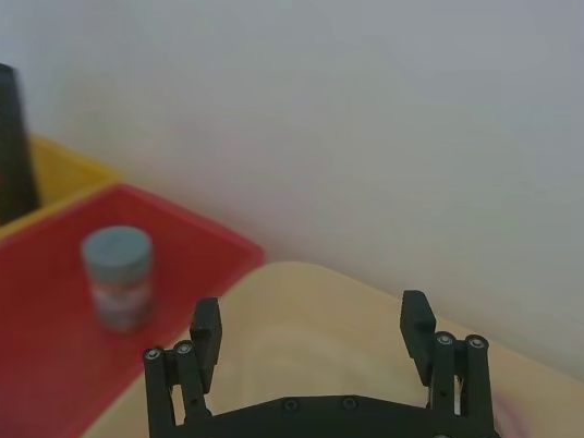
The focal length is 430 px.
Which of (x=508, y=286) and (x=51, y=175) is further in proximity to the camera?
(x=51, y=175)

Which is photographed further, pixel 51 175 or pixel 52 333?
pixel 51 175

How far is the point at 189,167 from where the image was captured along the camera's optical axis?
0.449 metres

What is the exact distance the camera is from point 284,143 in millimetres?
378

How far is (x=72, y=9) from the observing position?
1.432 ft

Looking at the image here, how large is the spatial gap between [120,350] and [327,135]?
24.3cm

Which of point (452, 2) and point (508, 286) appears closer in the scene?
point (452, 2)

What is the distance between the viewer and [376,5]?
286 mm

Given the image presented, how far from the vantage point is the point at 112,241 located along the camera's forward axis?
12.98 inches

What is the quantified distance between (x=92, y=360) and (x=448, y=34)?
34.9cm

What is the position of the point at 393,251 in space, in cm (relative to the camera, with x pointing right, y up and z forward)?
(8.6, -2.7, 36.3)

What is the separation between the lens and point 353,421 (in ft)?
0.354

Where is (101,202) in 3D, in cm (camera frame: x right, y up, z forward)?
(-17.9, 1.6, 40.2)

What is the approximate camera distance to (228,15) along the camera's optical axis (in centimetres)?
35.4

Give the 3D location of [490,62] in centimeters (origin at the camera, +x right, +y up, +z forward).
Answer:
(12.3, 9.7, 26.5)

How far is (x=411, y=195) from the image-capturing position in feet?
1.089

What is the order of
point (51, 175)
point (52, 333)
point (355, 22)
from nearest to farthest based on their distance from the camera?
point (355, 22), point (52, 333), point (51, 175)

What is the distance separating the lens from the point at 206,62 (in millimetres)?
385

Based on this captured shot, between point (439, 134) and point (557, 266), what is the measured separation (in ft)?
0.403

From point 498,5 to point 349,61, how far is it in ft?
0.338

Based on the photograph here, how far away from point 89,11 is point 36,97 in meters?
0.164

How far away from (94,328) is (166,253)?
95 mm

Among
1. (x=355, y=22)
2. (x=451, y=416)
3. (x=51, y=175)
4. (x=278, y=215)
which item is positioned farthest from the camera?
(x=51, y=175)
